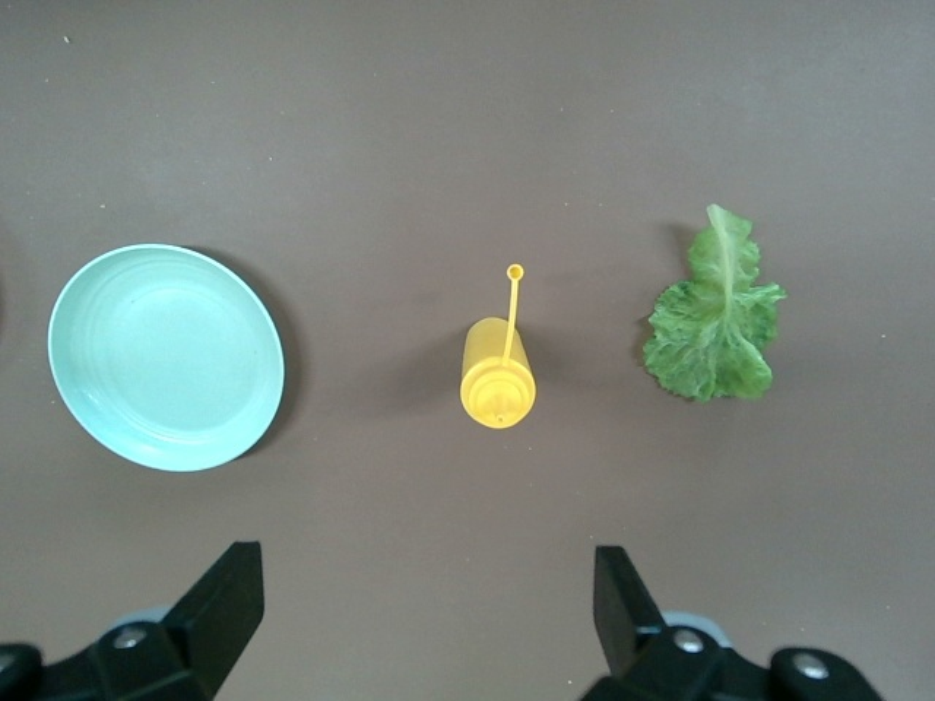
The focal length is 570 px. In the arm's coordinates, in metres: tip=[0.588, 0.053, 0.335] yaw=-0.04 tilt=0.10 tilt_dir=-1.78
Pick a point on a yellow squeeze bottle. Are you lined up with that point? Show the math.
Yellow squeeze bottle: at (498, 383)
Going straight down, the gripper lands at: (459, 353)
Error right in the image ≈ 0.027 m
Error up in the image ≈ 0.002 m
Image right, in the arm's axes = (cos(yaw), sin(yaw)) = (cos(-0.04), sin(-0.04)) = (0.999, -0.040)
Image up, in the arm's axes = (-sin(yaw), cos(yaw)) = (0.040, 0.999)
Move = error right · image right + error up · image up = 0.027 · (0.999, -0.040) + 0.002 · (0.040, 0.999) = (0.027, 0.001) m
Goal = tip + move = (0.588, 0.053) + (0.027, 0.001) = (0.615, 0.054) m
Length of the move = √(0.027² + 0.001²) = 0.027 m
Lined up (within 0.02 m)? 0.027 ≥ 0.02, so no
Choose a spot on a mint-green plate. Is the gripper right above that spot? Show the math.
Mint-green plate: at (167, 349)
Going straight down, the gripper lands at: (459, 353)
Error right in the image ≈ -0.257 m
Error up in the image ≈ -0.005 m
Image right, in the arm's axes = (cos(yaw), sin(yaw)) = (cos(-0.04), sin(-0.04)) = (0.999, -0.040)
Image up, in the arm's axes = (-sin(yaw), cos(yaw)) = (0.040, 0.999)
Move = error right · image right + error up · image up = -0.257 · (0.999, -0.040) + (-0.005) · (0.040, 0.999) = (-0.257, 0.005) m
Goal = tip + move = (0.588, 0.053) + (-0.257, 0.005) = (0.331, 0.058) m
Length of the move = √((-0.257)² + 0.005²) = 0.257 m
Lined up (within 0.02 m)? 0.257 ≥ 0.02, so no
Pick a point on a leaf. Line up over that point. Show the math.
Leaf: at (712, 320)
Going straight down, the gripper lands at: (459, 353)
Error right in the image ≈ 0.209 m
Error up in the image ≈ 0.019 m
Image right, in the arm's axes = (cos(yaw), sin(yaw)) = (cos(-0.04), sin(-0.04)) = (0.999, -0.040)
Image up, in the arm's axes = (-sin(yaw), cos(yaw)) = (0.040, 0.999)
Move = error right · image right + error up · image up = 0.209 · (0.999, -0.040) + 0.019 · (0.040, 0.999) = (0.210, 0.011) m
Goal = tip + move = (0.588, 0.053) + (0.210, 0.011) = (0.798, 0.064) m
Length of the move = √(0.210² + 0.011²) = 0.210 m
Lined up before the move (within 0.02 m)? 0.210 ≥ 0.02, so no
